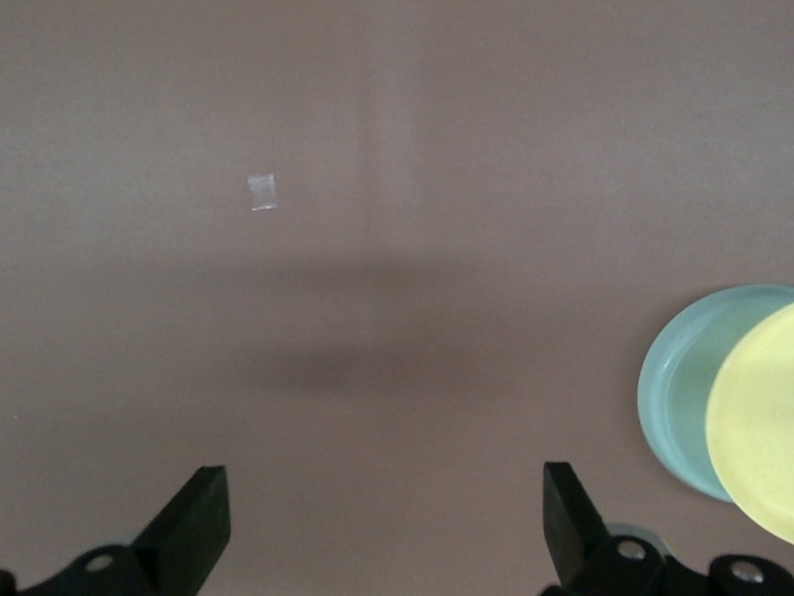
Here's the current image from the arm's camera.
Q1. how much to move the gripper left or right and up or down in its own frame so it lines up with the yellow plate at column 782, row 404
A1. right: 23.5 cm / down: 3.5 cm

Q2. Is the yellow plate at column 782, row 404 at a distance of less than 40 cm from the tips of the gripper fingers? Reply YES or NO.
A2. YES

